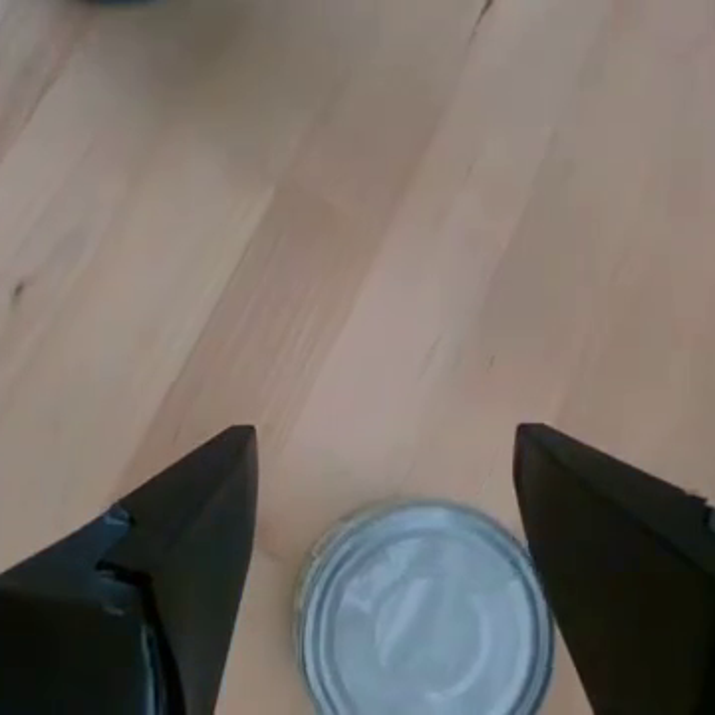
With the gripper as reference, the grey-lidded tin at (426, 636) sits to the right.
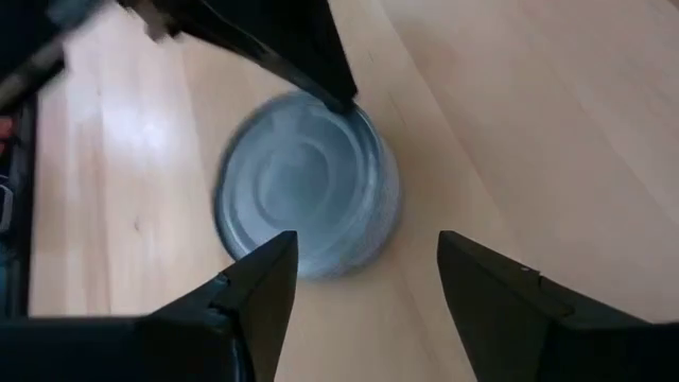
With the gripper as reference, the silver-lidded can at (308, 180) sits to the left.
